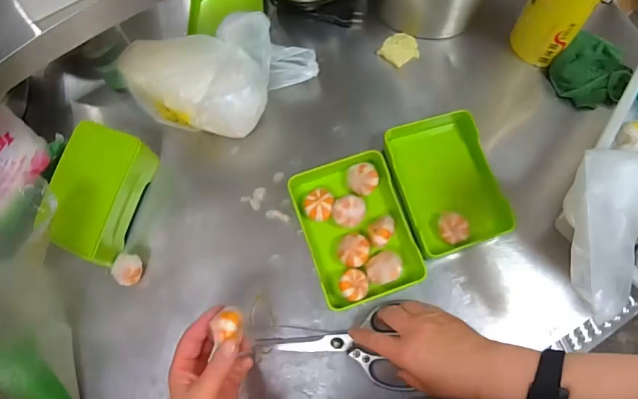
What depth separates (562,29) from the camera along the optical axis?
508mm

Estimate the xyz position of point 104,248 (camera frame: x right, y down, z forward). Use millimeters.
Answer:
(-269, 57, 507)

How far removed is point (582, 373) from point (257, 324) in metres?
0.36

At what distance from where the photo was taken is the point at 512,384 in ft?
1.08

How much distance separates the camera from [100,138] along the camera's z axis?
507 millimetres

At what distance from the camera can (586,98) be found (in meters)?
0.56

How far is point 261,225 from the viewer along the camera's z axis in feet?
1.79

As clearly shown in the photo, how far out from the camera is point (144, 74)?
1.672 ft

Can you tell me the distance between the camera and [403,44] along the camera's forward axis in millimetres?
605

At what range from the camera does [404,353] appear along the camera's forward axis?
0.41 meters

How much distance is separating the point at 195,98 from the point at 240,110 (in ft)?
0.19

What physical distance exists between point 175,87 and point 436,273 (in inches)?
15.46

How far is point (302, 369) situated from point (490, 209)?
0.30 meters

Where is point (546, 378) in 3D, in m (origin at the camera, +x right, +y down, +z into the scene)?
(0.187, 0.152, 0.317)

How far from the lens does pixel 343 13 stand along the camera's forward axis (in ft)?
2.25

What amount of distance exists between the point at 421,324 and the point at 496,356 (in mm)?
84

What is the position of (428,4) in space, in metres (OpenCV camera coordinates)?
(0.150, -0.284, 0.587)
